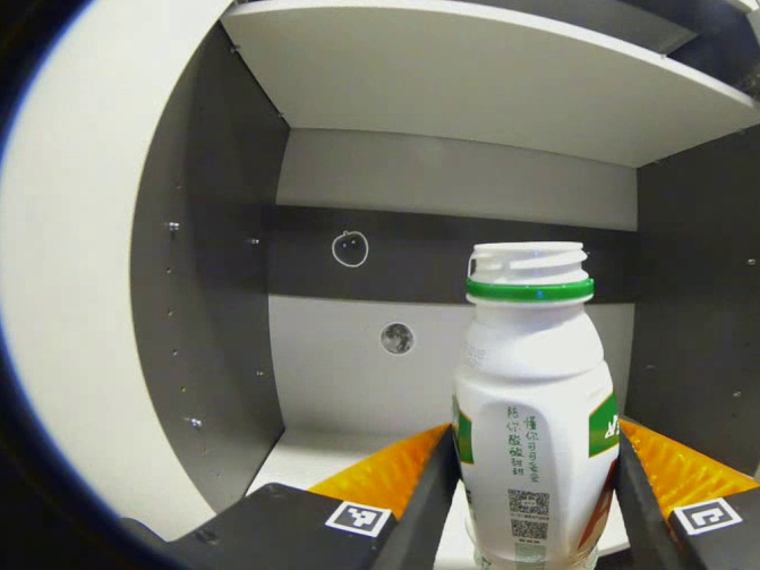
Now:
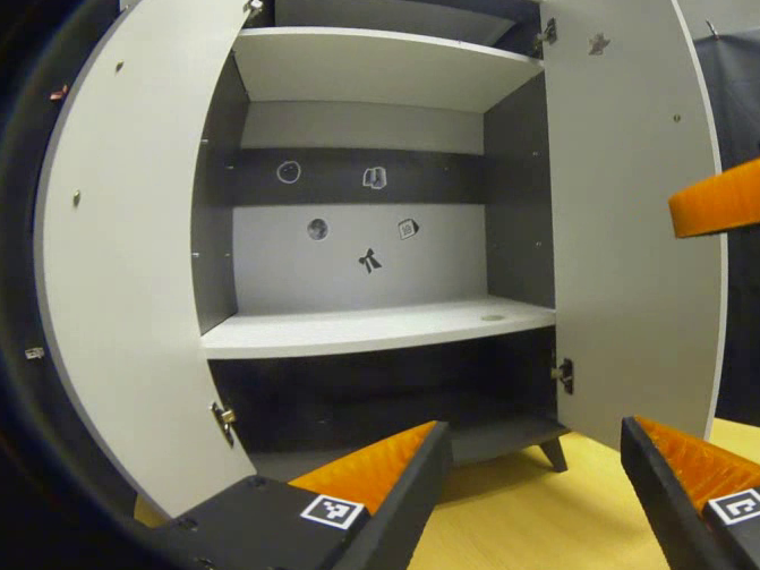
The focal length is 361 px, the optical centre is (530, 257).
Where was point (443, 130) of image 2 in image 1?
[579, 192]
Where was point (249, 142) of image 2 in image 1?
[288, 195]
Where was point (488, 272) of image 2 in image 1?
[633, 395]
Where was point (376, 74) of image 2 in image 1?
[496, 97]
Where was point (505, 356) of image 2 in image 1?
hidden
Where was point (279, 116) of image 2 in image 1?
[334, 155]
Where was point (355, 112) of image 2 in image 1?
[452, 155]
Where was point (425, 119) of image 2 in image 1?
[559, 172]
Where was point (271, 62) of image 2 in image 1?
[303, 67]
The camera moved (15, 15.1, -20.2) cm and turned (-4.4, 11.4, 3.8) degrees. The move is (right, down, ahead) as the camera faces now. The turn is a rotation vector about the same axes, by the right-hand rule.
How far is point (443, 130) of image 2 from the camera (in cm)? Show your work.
Same point in image 1: (579, 192)
Lens distortion: too large to triangulate
Estimated depth ≈ 69.2 cm
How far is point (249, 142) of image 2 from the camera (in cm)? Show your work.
Same point in image 1: (288, 195)
Lens distortion: too large to triangulate
Estimated depth ≈ 48.5 cm
